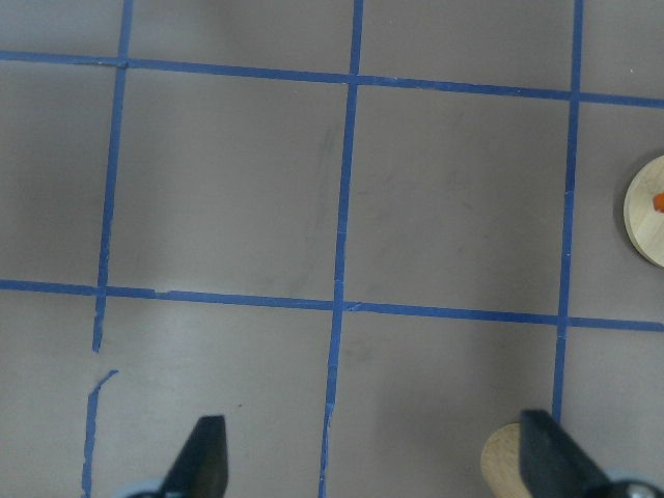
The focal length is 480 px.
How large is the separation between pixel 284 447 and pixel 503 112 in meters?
0.418

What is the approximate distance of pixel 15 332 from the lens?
1.618 ft

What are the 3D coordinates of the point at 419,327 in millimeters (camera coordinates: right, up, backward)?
(85, -85, -500)

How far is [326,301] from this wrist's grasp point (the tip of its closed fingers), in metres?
0.340

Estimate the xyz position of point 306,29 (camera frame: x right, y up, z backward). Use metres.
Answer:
(-0.033, 0.227, -0.503)

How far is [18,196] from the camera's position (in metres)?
0.495

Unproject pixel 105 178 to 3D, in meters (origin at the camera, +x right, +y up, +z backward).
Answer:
(-0.242, 0.069, -0.497)

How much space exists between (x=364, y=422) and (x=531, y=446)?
1.256 feet

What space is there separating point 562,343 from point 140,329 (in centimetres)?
44.0

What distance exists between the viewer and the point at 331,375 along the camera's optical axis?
1.633 feet

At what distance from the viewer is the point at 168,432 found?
0.494 metres

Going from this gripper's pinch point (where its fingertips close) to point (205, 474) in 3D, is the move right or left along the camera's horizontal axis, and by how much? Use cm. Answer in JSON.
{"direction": "left", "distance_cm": 4.4}

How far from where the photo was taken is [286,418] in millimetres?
496

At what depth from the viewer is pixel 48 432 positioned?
19.38 inches

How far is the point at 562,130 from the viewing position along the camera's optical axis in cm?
50.6

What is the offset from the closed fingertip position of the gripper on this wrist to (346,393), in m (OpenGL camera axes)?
(-0.003, -0.093, -0.338)

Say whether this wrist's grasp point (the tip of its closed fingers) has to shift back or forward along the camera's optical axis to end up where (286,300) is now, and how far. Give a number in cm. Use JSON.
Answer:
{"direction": "forward", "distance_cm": 33.9}

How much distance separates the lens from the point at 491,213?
0.503 metres

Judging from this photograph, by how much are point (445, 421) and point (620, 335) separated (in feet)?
0.676

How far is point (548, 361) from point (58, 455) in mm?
518

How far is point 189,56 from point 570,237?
442 millimetres

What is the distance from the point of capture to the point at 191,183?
1.635 ft
